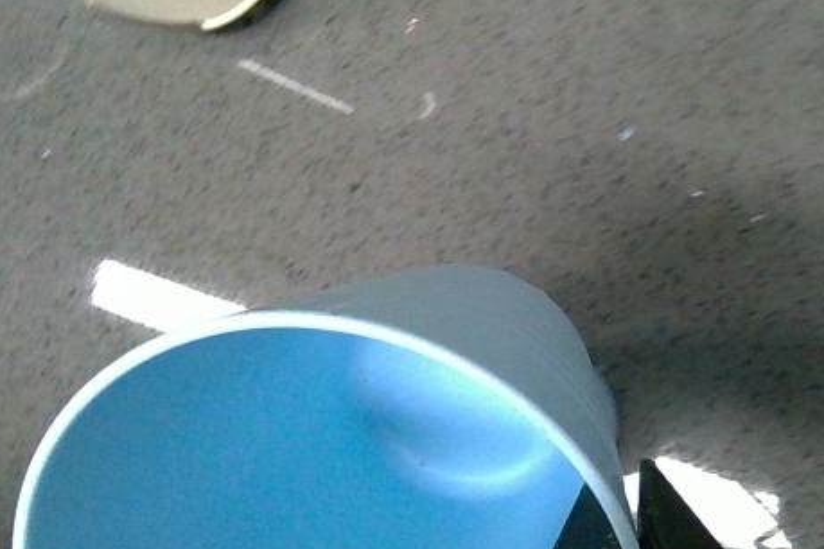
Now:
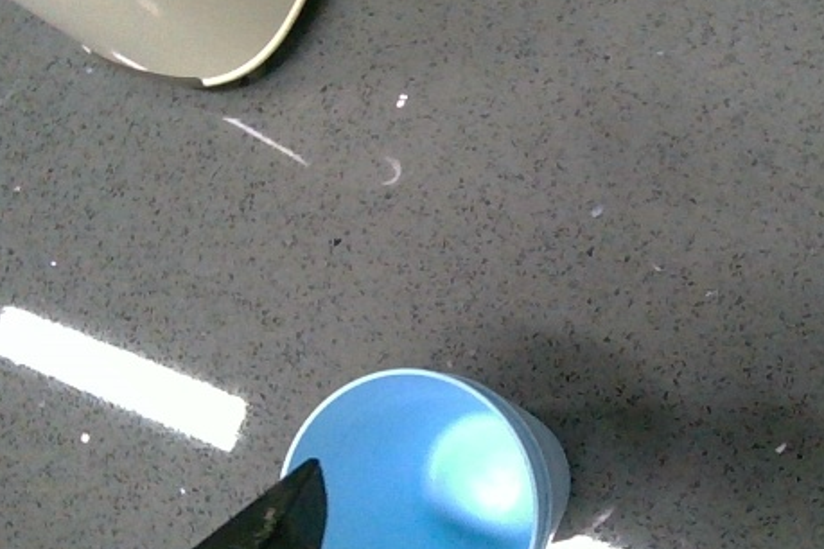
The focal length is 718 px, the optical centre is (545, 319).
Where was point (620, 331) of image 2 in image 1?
[658, 265]
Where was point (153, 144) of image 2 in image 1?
[167, 97]
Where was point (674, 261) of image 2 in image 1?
[715, 183]
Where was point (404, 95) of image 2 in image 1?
[413, 20]
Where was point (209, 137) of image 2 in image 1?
[220, 84]
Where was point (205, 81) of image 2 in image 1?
[206, 24]
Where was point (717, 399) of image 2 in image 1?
[768, 336]
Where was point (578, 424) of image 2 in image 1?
[618, 368]
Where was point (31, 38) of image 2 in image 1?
out of view
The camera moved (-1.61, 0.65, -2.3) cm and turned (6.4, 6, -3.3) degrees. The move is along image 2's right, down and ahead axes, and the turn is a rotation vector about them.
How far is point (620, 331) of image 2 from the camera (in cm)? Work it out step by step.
Same point in image 1: (658, 265)
Lens distortion: small
Corrected for the turn = (658, 265) rotated by (-6.4, -6, 3.3) degrees = (582, 350)
Shift in x = 582 - 620 = -38 px
Pixels from centre = 582 - 545 = 37 px
Depth = (focal length * move right - pixels from centre * move ahead) / shift = (718 * (-1.61) - 37 * (-2.3)) / (-38) = (-1155.98 - (-85.1)) / (-38) = -1070.88 / (-38) = 28.2 cm
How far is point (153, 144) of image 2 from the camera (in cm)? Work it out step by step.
Same point in image 1: (167, 97)
Lens distortion: small
Corrected for the turn = (167, 97) rotated by (-6.4, -6, 3.3) degrees = (91, 147)
Shift in x = 91 - 153 = -62 px
Pixels from centre = 91 - 545 = -454 px
Depth = (focal length * move right - pixels from centre * move ahead) / shift = (718 * (-1.61) - (-454) * (-2.3)) / (-62) = (-1155.98 - 1044.2) / (-62) = -2200.18 / (-62) = 35.5 cm
